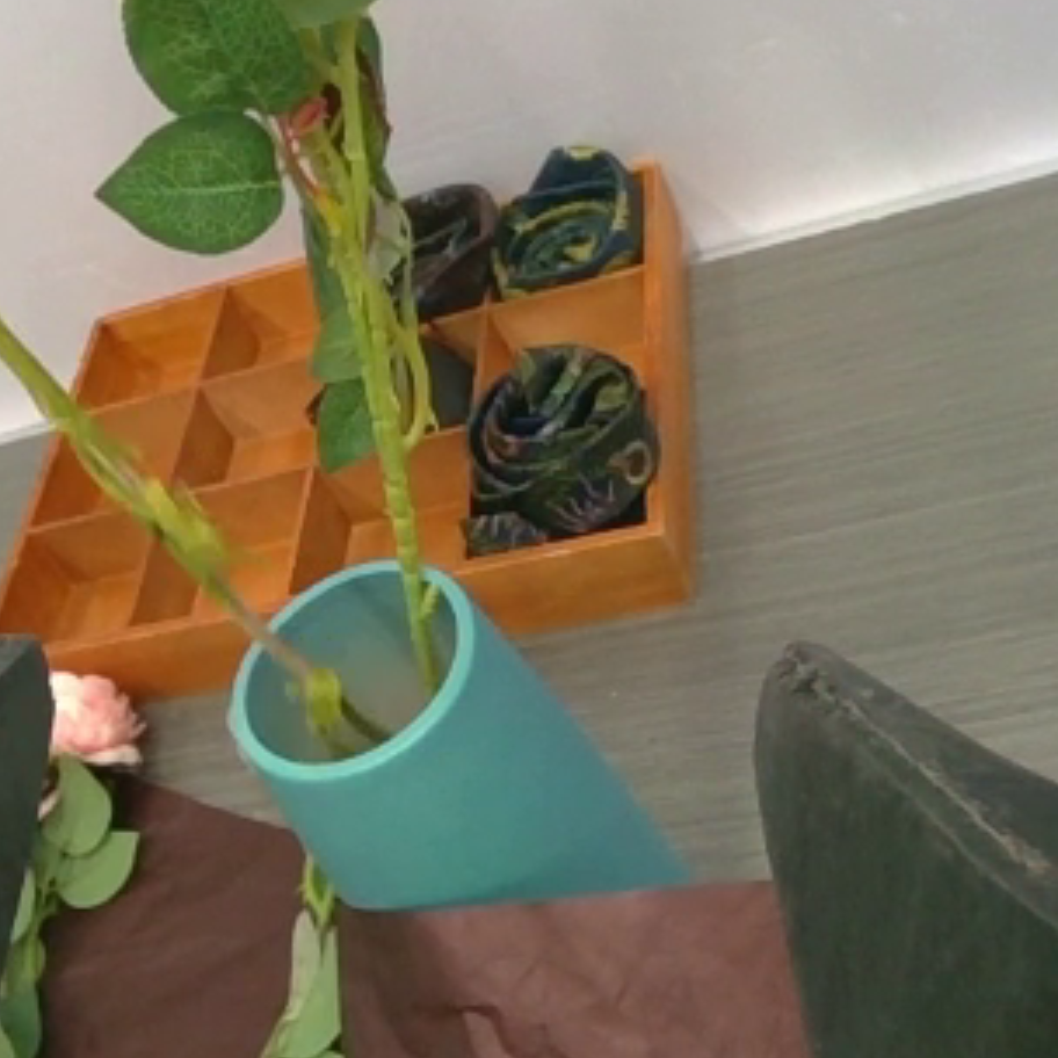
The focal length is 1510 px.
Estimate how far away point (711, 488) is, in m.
0.68
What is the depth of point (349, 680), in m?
0.42
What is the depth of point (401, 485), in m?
0.38
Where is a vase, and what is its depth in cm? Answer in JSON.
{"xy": [485, 812], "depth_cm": 38.2}
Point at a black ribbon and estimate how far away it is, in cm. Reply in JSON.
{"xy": [565, 454], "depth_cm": 61.9}
